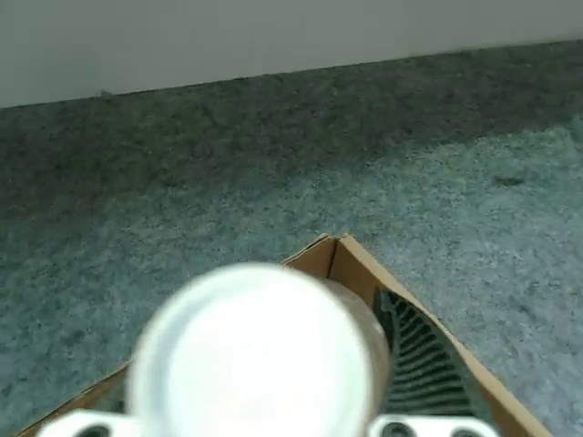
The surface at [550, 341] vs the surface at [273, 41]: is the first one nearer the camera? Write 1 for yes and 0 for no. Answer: 1
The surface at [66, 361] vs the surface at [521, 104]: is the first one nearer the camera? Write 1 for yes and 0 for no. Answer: 1
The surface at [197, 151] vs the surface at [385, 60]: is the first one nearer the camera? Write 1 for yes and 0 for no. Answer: 1
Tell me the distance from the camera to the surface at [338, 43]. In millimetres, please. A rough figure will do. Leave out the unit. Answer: 301
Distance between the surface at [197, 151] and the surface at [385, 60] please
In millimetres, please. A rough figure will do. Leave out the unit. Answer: 164
